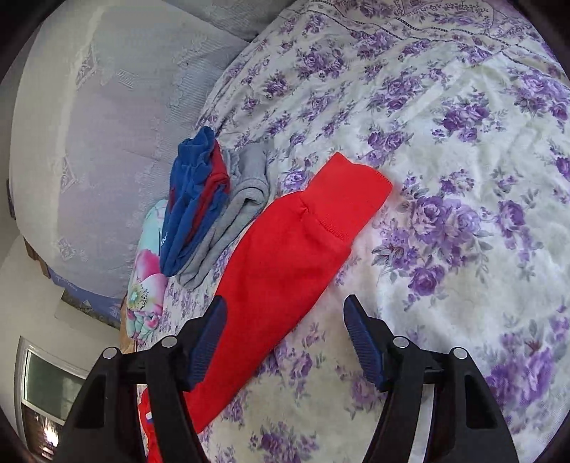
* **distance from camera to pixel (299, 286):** 146 millimetres.
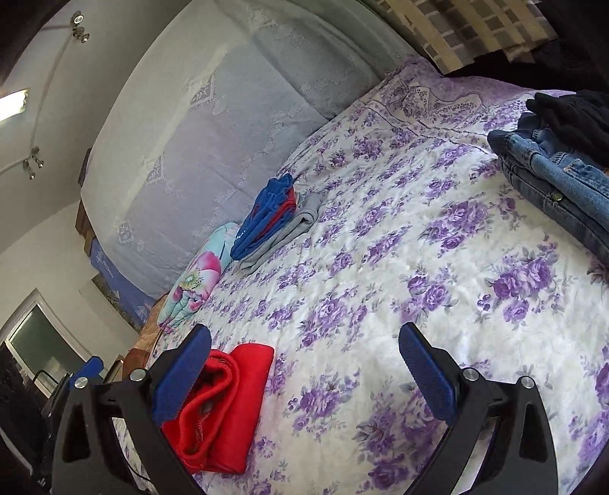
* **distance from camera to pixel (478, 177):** 188 millimetres.
